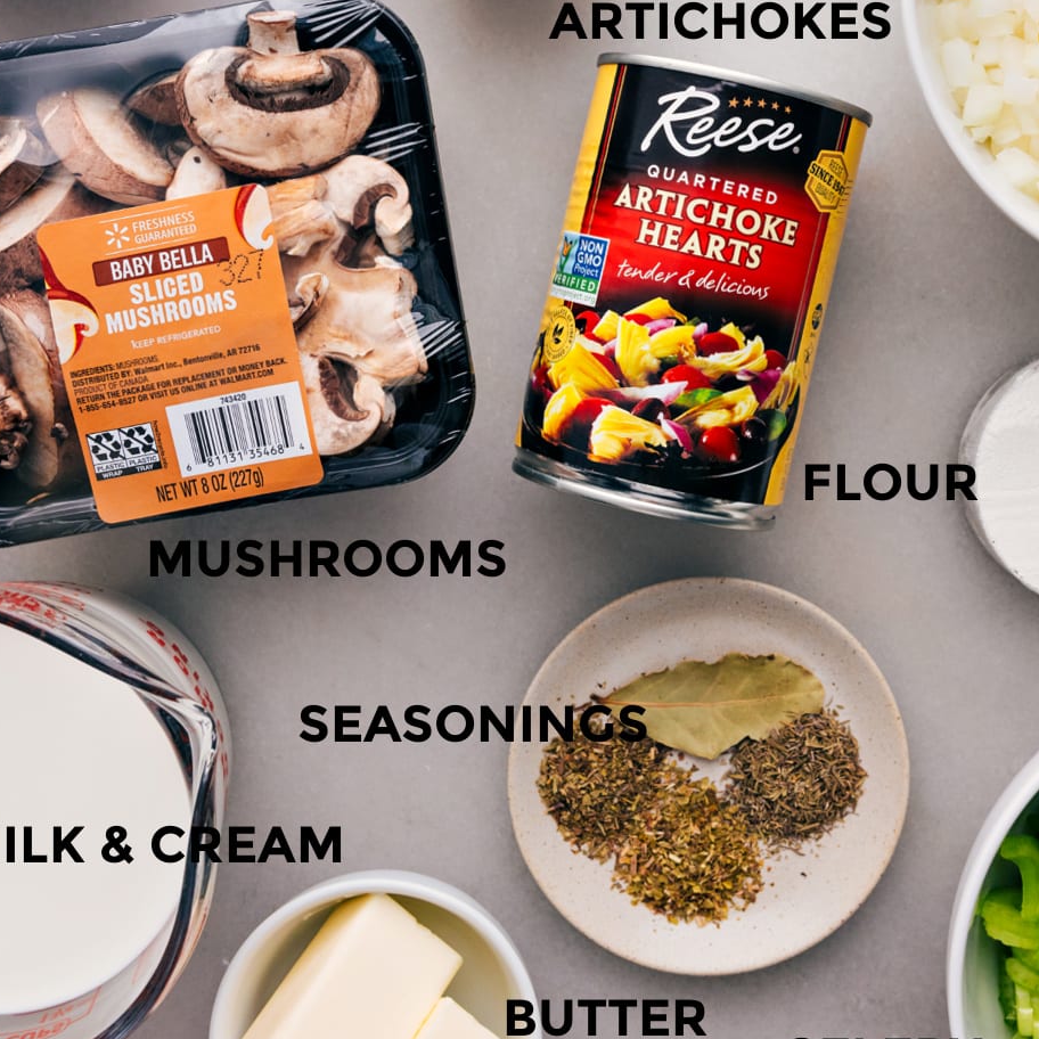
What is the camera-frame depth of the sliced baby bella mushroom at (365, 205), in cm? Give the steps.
Edge pixels: (385, 161), (385, 251)
Real size parallel to the image plane ≈ 2.3 cm
Size in pixels = 251 - 161 = 90 px
Focal length ≈ 1960 px
Distance from the camera = focal length * real size / size in pixels = 1960 * 2.3 / 90 = 50.1 cm
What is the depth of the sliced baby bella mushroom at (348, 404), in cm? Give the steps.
Edge pixels: (337, 358), (337, 455)
Real size parallel to the image plane ≈ 2.5 cm
Size in pixels = 455 - 358 = 97 px
Distance from the camera = focal length * real size / size in pixels = 1960 * 2.5 / 97 = 50.5 cm
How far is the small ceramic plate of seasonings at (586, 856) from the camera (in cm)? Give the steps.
Edge pixels: (507, 776), (908, 776)
Real size parallel to the image plane ≈ 11.5 cm
Size in pixels = 908 - 507 = 401 px
Distance from the camera = focal length * real size / size in pixels = 1960 * 11.5 / 401 = 56.2 cm
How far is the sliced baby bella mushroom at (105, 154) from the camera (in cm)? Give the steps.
Edge pixels: (61, 93), (148, 203)
Real size parallel to the image plane ≈ 3.6 cm
Size in pixels = sqrt((148 - 61)^2 + (203 - 93)^2) = 140 px
Distance from the camera = focal length * real size / size in pixels = 1960 * 3.6 / 140 = 50.4 cm
